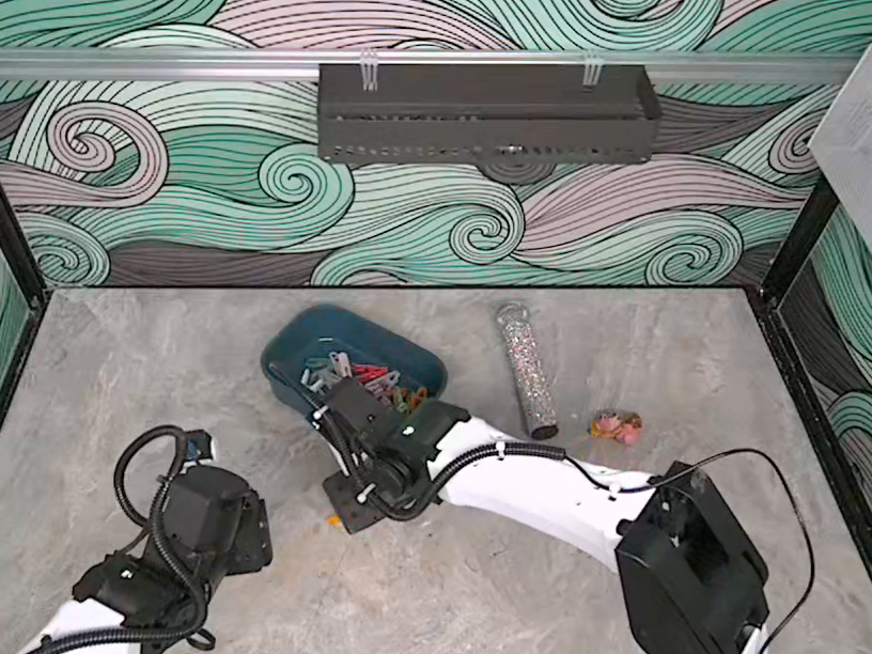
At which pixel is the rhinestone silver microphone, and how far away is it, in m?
(513, 316), 1.144 m
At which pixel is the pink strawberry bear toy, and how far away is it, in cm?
(625, 426), 102.3 cm
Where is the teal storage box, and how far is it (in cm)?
(298, 336), 110.4 cm
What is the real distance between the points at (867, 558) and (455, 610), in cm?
52.2
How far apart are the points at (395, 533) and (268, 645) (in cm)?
20.2
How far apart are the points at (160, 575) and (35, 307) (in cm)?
78.2
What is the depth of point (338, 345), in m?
1.134
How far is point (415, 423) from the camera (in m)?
0.680
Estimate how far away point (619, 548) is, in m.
0.512
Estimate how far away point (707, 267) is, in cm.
125.0
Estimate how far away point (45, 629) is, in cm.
54.1
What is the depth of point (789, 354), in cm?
122.2
